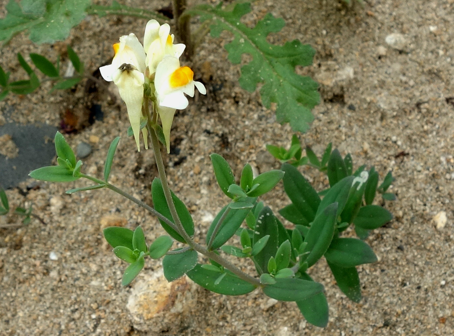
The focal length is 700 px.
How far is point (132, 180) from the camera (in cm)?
25.7
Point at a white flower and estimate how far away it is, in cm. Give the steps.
Location: (129, 79)
Opposite edges: (123, 35), (139, 151)
Apparent size = √((139 - 123)² + (151 - 35)²) = 117 px
Physical size ≈ 2.4 cm
Depth = focal length × physical size / apparent size = 700 × 2.4 / 117 = 14.4 cm
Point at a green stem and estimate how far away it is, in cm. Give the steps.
Location: (176, 217)
Opposite edges: (145, 111), (255, 285)
Apparent size = √((255 - 145)² + (285 - 111)²) = 206 px
Physical size ≈ 5.0 cm
Depth = focal length × physical size / apparent size = 700 × 5.0 / 206 = 17.0 cm
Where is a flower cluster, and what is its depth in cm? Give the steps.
Location: (150, 71)
Opposite edges: (148, 21), (167, 152)
Apparent size = √((167 - 148)² + (152 - 21)²) = 132 px
Physical size ≈ 2.8 cm
Depth = focal length × physical size / apparent size = 700 × 2.8 / 132 = 14.8 cm
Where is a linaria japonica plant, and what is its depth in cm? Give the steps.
Location: (242, 212)
Opposite edges: (101, 70), (359, 286)
Apparent size = √((359 - 101)² + (286 - 70)²) = 336 px
Physical size ≈ 9.2 cm
Depth = focal length × physical size / apparent size = 700 × 9.2 / 336 = 19.2 cm
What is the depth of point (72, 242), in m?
0.25
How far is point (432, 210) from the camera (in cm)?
24.6
